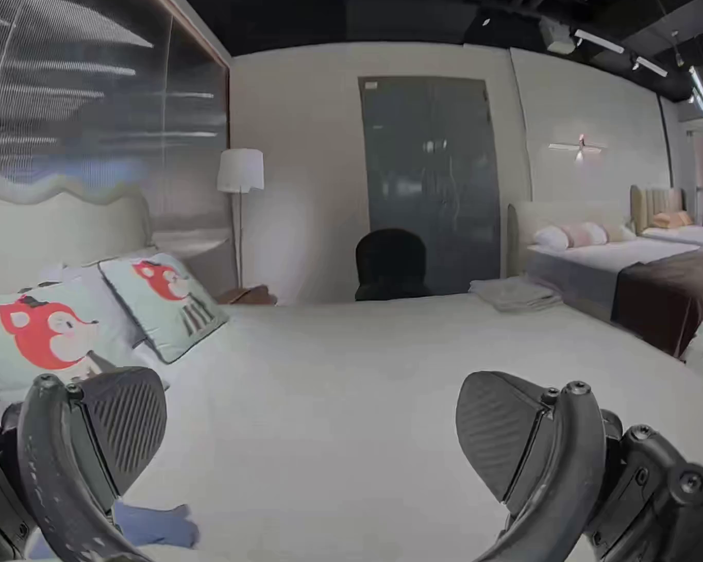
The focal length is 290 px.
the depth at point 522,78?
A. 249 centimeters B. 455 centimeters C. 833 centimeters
A.
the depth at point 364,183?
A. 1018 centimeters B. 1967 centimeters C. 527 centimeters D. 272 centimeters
D.
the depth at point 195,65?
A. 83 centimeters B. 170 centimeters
B.
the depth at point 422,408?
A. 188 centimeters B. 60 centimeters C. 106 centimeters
B.
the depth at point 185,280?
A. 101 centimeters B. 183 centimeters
A.
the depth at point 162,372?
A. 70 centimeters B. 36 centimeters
A.
